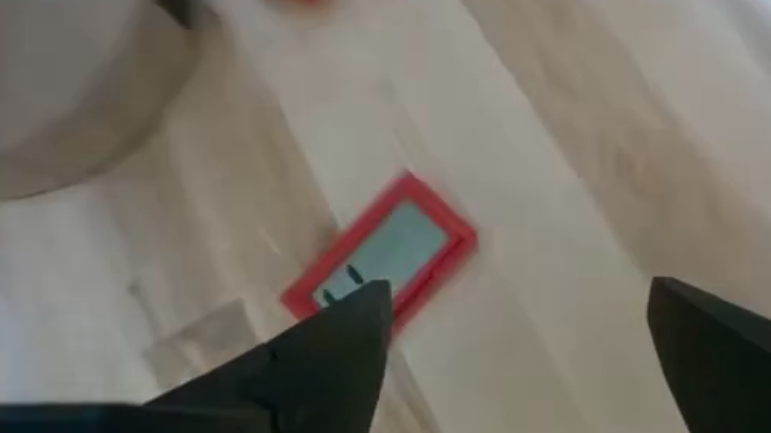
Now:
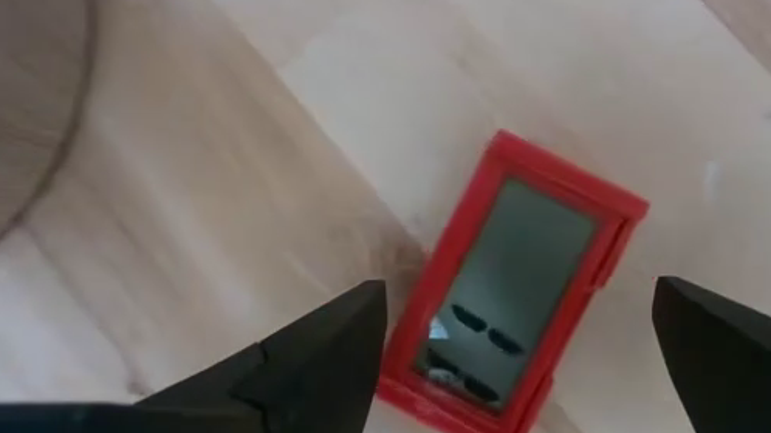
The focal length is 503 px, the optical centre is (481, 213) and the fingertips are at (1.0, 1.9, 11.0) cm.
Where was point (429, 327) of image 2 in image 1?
[329, 274]
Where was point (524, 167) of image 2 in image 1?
[413, 194]
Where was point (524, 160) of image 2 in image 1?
[413, 188]
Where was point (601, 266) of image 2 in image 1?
[442, 257]
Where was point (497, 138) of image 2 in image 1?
[402, 174]
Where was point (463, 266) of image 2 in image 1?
[361, 244]
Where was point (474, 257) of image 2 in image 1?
[368, 237]
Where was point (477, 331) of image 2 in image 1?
[357, 283]
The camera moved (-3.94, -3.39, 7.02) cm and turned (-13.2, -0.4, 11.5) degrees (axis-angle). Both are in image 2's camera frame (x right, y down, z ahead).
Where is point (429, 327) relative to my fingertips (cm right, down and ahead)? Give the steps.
Same point in image 1: (329, 274)
Lens distortion: small
With the camera's turn undone = (329, 274) rotated by (13.2, 0.4, -11.5) degrees = (338, 187)
Disparity in y = 187 - 327 = -140 px
Pixels from centre = 187 - 213 = -26 px
Depth = (focal length * move down - pixels from centre * move ahead) / disparity = (503 * (-3.39) - (-26) * 7.02) / (-140) = (-1705.17 - (-182.52)) / (-140) = -1522.65 / (-140) = 10.9 cm
Right of the camera = (x - centre x) * depth / focal length = (429 - 481) * 10.9 / 503 = -1.1 cm
Down from the camera = (y - centre y) * depth / focal length = (327 - 213) * 10.9 / 503 = 2.5 cm
From the fingertips = (right, down, depth) - fingertips = (-1.1, 2.5, 10.9) - (1.0, 1.9, 11.0) = (-2.1, 0.6, -0.1) cm
Is that point where the fingertips would close? maybe
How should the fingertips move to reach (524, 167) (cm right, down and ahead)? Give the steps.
Same point in image 1: (413, 194)
Lens distortion: small
With the camera's turn undone = (413, 194) rotated by (13.2, 0.4, -11.5) degrees = (400, 90)
Disparity in x = 400 - 524 = -124 px
Pixels from centre = 400 - 481 = -81 px
Depth = (focal length * move right - pixels from centre * move ahead) / disparity = (503 * (-3.94) - (-81) * 7.02) / (-124) = (-1981.82 - (-568.62)) / (-124) = -1413.2 / (-124) = 11.4 cm
Right of the camera = (x - centre x) * depth / focal length = (524 - 481) * 11.4 / 503 = 1.0 cm
Down from the camera = (y - centre y) * depth / focal length = (167 - 213) * 11.4 / 503 = -1.0 cm
From the fingertips = (right, down, depth) - fingertips = (1.0, -1.0, 11.4) - (1.0, 1.9, 11.0) = (0.0, -2.9, 0.4) cm
Is that point where the fingertips would close? no
